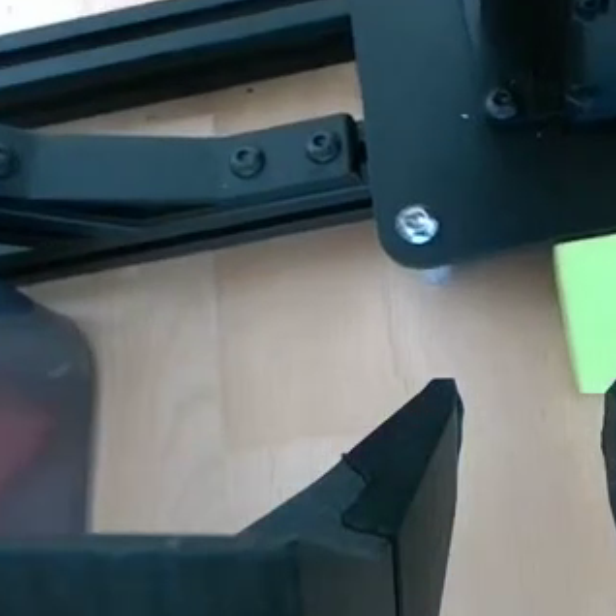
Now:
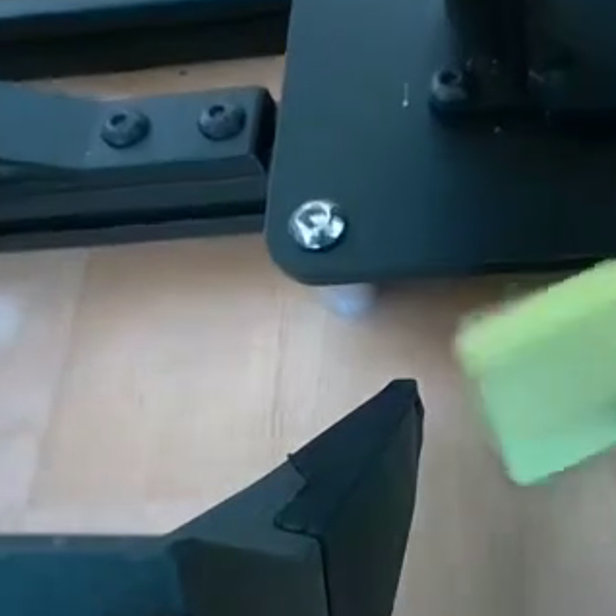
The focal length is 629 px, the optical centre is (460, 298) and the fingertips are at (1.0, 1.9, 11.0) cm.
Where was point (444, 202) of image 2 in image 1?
[509, 196]
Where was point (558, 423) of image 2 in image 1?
[607, 345]
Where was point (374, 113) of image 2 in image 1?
[441, 126]
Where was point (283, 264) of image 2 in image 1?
[394, 256]
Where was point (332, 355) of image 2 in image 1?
[429, 314]
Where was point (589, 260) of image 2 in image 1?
out of view
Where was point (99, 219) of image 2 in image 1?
[229, 229]
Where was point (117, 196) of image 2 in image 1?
[248, 212]
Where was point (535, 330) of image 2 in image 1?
[580, 280]
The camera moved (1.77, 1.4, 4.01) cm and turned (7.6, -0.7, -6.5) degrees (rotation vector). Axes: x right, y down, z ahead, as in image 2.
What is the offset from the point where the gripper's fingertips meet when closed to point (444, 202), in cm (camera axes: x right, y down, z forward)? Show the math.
Same point in image 1: (509, 196)
Lens distortion: small
Without the rotation = (509, 196) rotated by (-7.6, 0.7, 6.5) degrees = (523, 287)
Shift in y = 287 - 202 = 85 px
Pixels from centre = 287 - 298 = -11 px
Depth = (focal length * move down - pixels from centre * move ahead) / shift = (629 * 1.4 - (-11) * 4.01) / 85 = (880.6 - (-44.11)) / 85 = 924.71 / 85 = 10.9 cm
Right of the camera = (x - centre x) * depth / focal length = (444 - 460) * 10.9 / 629 = -0.3 cm
Down from the camera = (y - centre y) * depth / focal length = (202 - 298) * 10.9 / 629 = -1.7 cm
Offset = (right, down, depth) - fingertips = (-0.3, -1.7, 10.9) - (1.0, 1.9, 11.0) = (-1.3, -3.6, -0.1) cm
Between the fingers? no
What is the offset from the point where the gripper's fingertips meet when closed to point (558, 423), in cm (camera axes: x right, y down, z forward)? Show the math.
Same point in image 1: (607, 345)
Lens distortion: small
Without the rotation = (607, 345) rotated by (-7.6, 0.7, 6.5) degrees = (607, 448)
Shift in x = 607 - 558 = 49 px
Pixels from centre = 607 - 460 = 147 px
Depth = (focal length * move right - pixels from centre * move ahead) / shift = (629 * 1.77 - 147 * 4.01) / 49 = (1113.33 - 589.47) / 49 = 523.86 / 49 = 10.7 cm
Right of the camera = (x - centre x) * depth / focal length = (558 - 460) * 10.7 / 629 = 1.7 cm
Down from the camera = (y - centre y) * depth / focal length = (423 - 298) * 10.7 / 629 = 2.1 cm
Offset = (right, down, depth) - fingertips = (1.7, 2.1, 10.7) - (1.0, 1.9, 11.0) = (0.7, 0.2, -0.3) cm
Between the fingers? yes
